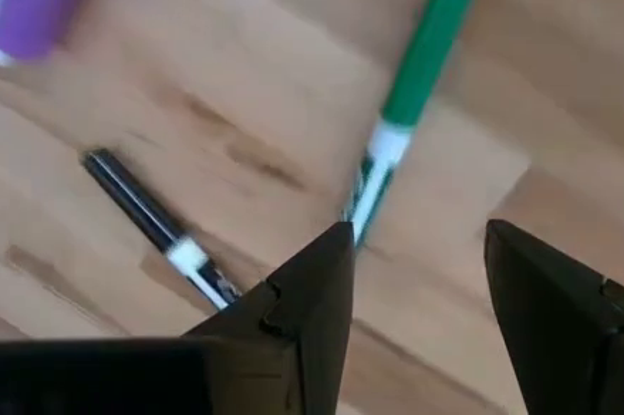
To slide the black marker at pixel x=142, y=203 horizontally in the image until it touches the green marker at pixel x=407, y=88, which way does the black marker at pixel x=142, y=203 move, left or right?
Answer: right
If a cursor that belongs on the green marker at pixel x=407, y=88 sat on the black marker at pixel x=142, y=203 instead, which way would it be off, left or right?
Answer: left
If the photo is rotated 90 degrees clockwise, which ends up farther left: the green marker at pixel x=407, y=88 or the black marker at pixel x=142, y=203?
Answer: the black marker
